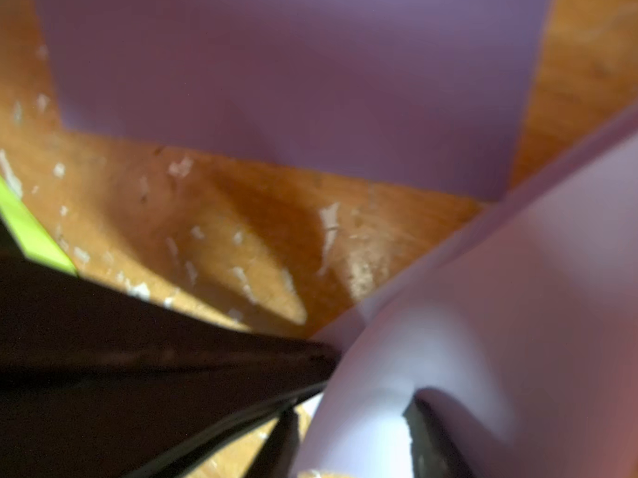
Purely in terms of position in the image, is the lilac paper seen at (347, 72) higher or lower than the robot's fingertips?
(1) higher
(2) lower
1
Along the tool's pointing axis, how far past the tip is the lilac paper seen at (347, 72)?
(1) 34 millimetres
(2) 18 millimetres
2
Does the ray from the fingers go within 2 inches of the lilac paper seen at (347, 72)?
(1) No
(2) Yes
1
